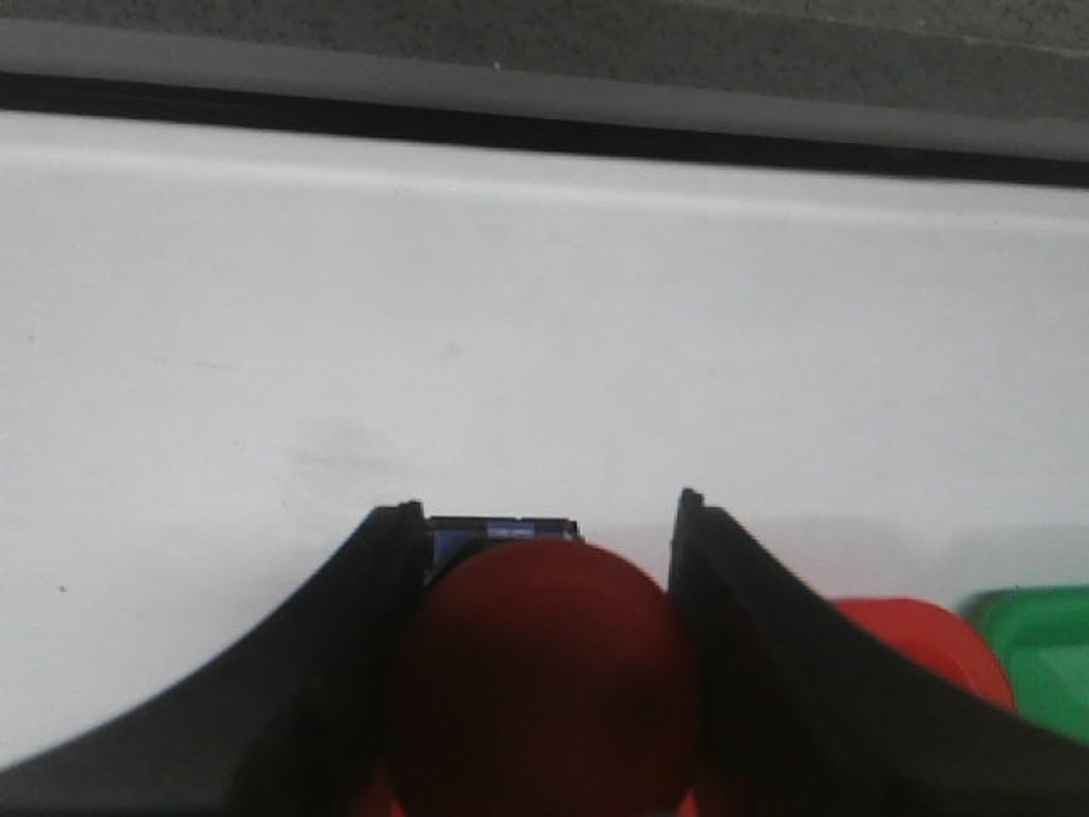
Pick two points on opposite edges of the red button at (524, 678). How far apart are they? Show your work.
True size ≈ 3.6 cm
Endpoints: (392, 678), (696, 678)
Apparent size = 696 - 392 = 304 px
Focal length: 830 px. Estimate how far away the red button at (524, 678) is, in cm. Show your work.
Depth = focal length · true size / apparent size = 830 · 3.6 / 304 = 9.8 cm
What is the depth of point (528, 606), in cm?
9.7
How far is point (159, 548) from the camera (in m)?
0.261
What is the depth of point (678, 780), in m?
0.095
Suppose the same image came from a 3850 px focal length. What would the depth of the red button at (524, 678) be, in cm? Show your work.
Depth = focal length · true size / apparent size = 3850 · 3.6 / 304 = 45.6 cm
